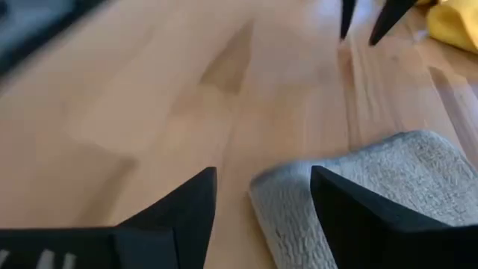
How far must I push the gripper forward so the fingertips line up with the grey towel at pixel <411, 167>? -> Around 4.4 cm forward.
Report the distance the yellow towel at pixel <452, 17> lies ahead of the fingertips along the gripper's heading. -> 21.6 cm in the pointing direction.
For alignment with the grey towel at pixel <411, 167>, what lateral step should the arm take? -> About 9.9 cm to the right, I think.
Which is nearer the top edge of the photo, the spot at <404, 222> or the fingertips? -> The fingertips are closer to the top edge than the spot at <404, 222>.
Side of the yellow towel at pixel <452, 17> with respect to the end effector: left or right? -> Looks like right.
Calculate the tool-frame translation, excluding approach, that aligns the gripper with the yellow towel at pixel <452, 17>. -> It's 23.3 cm to the right and 8.6 cm up in the gripper's frame.
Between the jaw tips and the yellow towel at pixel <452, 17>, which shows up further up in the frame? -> In the frame, the yellow towel at pixel <452, 17> appears further up.
